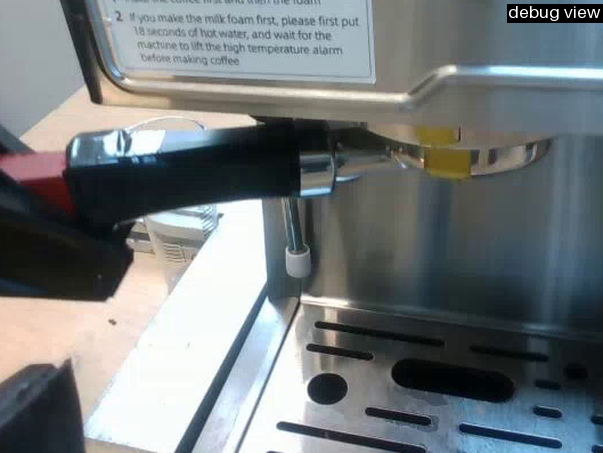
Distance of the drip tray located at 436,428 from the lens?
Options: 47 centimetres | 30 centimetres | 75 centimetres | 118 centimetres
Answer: 30 centimetres
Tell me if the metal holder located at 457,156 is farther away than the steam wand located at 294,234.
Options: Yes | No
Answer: No
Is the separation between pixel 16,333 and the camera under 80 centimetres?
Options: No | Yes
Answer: Yes
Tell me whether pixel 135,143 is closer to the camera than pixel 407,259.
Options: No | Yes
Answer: Yes
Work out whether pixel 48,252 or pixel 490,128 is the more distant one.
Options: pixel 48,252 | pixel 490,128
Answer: pixel 48,252
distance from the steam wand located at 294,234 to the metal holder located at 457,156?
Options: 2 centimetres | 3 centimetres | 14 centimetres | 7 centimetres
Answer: 14 centimetres
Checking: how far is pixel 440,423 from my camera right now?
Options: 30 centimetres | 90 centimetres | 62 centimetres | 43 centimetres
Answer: 30 centimetres
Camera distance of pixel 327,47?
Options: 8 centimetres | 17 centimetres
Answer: 17 centimetres
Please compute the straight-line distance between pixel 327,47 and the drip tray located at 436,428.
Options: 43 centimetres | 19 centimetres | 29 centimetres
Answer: 19 centimetres
